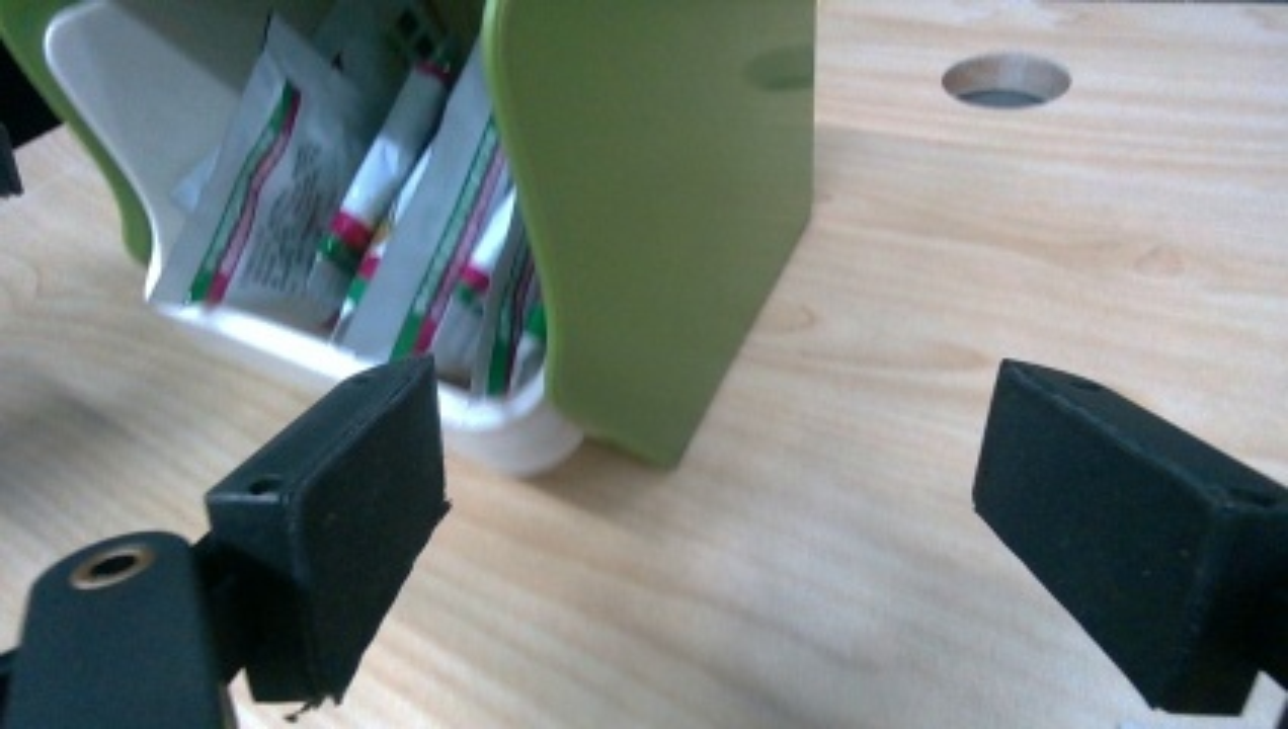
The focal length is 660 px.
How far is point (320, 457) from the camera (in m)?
0.065
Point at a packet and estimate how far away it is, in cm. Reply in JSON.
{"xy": [302, 129], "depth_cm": 17.0}
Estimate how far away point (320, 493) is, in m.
0.063
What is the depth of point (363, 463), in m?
0.070
